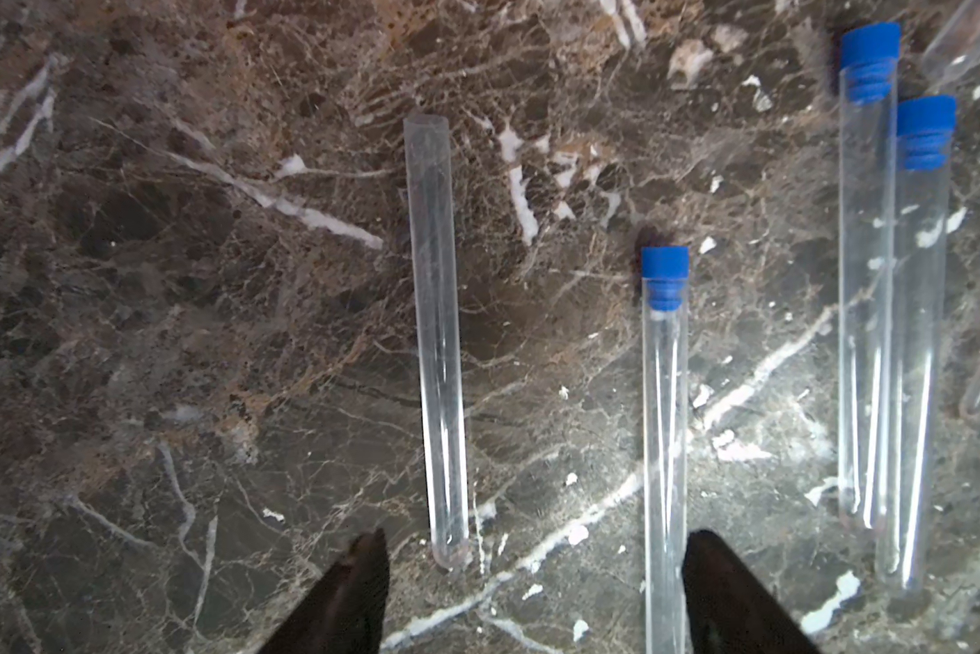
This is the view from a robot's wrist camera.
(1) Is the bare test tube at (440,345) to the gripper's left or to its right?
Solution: left
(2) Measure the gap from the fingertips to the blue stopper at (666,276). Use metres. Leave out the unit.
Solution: 0.092
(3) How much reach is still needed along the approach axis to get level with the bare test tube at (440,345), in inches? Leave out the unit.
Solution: 3.3
